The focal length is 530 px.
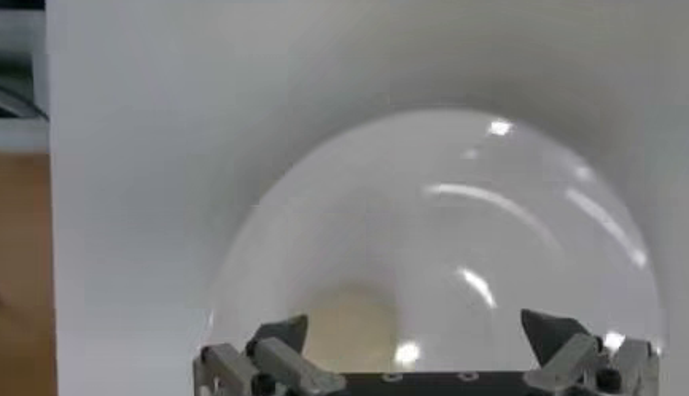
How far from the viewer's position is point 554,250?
361 millimetres

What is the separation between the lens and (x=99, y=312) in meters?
0.376

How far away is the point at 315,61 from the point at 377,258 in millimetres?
143

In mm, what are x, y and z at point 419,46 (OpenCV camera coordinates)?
(53, -105, 364)

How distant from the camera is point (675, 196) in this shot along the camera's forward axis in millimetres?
364

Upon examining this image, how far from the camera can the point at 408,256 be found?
366mm

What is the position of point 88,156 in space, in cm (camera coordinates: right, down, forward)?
(-17.2, -2.8, 37.2)

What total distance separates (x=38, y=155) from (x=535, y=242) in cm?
103.0

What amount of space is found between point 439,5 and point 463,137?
9.6 centimetres

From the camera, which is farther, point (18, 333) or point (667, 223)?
point (18, 333)

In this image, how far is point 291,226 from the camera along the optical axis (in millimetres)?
358

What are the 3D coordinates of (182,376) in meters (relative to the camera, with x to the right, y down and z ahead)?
(-0.112, 0.125, 0.377)

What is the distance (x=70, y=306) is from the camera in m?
0.376

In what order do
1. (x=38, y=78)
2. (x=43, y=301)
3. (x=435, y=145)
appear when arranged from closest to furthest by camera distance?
1. (x=435, y=145)
2. (x=38, y=78)
3. (x=43, y=301)

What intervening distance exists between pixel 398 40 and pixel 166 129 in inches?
6.73

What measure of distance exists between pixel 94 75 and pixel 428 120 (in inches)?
8.94

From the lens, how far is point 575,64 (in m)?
0.362

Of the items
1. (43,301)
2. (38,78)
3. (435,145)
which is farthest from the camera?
(43,301)

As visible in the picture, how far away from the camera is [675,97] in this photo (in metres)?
0.360

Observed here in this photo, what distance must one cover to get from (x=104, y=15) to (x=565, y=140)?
1.083 ft

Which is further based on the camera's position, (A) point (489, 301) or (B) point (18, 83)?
(B) point (18, 83)

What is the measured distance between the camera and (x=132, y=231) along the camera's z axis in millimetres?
374

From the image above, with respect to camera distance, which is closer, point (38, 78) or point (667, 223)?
point (667, 223)
